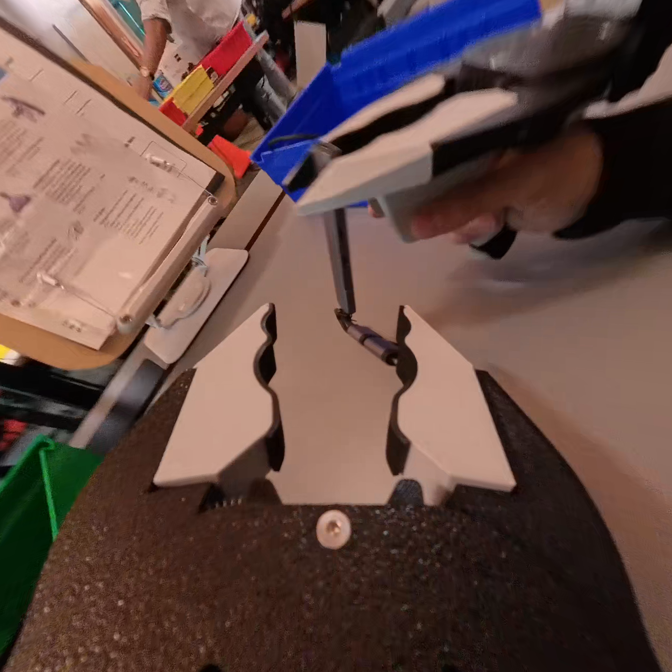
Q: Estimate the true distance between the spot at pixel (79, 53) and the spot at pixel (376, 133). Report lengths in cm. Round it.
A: 792
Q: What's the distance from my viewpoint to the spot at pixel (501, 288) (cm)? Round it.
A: 23
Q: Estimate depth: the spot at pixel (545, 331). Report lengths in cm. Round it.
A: 20
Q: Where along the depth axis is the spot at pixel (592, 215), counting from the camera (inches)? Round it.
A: 6
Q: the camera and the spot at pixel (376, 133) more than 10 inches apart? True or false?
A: false
